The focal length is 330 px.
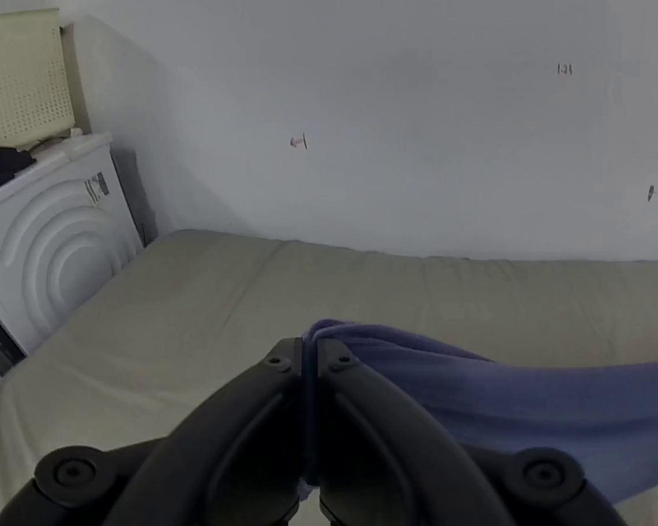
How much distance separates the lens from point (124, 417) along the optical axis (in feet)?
1.521

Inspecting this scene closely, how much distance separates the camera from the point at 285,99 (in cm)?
73.1

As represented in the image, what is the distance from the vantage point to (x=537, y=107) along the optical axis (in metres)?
0.581

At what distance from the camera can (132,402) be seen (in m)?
0.490

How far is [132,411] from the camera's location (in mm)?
476

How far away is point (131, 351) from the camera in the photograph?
0.583 m

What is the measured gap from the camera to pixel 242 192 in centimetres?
94.1

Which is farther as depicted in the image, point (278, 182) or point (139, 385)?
point (278, 182)

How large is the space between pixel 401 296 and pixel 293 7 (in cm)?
69.8

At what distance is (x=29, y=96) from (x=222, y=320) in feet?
3.139

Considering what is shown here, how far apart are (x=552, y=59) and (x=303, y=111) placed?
1.996 ft

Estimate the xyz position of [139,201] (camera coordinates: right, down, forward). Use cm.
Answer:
(-73.0, -21.3, 110.7)

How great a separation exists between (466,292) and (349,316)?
0.259 m

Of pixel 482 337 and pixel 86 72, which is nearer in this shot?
pixel 482 337

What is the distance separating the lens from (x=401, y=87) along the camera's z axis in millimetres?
645

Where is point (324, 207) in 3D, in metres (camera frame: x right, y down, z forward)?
(-0.011, -0.153, 0.890)

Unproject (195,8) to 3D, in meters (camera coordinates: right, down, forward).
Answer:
(-0.348, -0.650, 0.622)

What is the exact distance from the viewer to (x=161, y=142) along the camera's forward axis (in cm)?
91.3

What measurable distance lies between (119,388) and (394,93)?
83.6 centimetres

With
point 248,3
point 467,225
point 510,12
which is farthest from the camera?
point 467,225

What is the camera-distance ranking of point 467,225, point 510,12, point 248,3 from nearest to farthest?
point 510,12 < point 248,3 < point 467,225

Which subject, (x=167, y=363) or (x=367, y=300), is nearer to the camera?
(x=167, y=363)

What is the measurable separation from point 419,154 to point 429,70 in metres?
0.200
